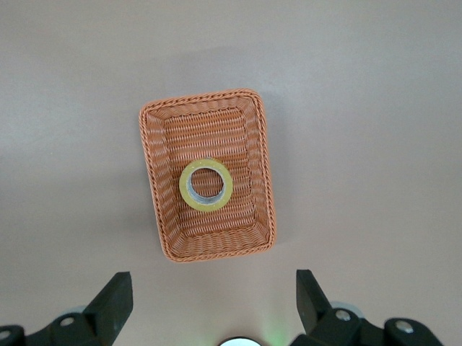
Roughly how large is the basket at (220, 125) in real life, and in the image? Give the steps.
Actual size ≈ 34.2 cm
Opposite edges: (198, 95), (221, 257)
Size in the image = sqrt((221 - 198)^2 + (257 - 95)^2) = 164 px
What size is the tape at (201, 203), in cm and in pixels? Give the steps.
Actual size ≈ 11.1 cm
Opposite edges: (199, 159), (212, 210)
Size in the image = sqrt((212 - 199)^2 + (210 - 159)^2) = 53 px
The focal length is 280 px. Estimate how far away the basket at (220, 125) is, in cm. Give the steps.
Depth = focal length * actual size / size in the image = 280 * 34.2 / 164 = 58.4 cm
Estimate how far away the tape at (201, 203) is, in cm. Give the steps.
Depth = focal length * actual size / size in the image = 280 * 11.1 / 53 = 58.6 cm
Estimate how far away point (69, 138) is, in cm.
60.6
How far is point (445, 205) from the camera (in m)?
0.642
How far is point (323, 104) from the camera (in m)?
0.598
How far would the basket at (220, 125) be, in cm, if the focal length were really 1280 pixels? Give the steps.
Depth = focal length * actual size / size in the image = 1280 * 34.2 / 164 = 266.9 cm
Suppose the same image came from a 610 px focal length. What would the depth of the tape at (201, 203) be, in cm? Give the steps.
Depth = focal length * actual size / size in the image = 610 * 11.1 / 53 = 127.8 cm
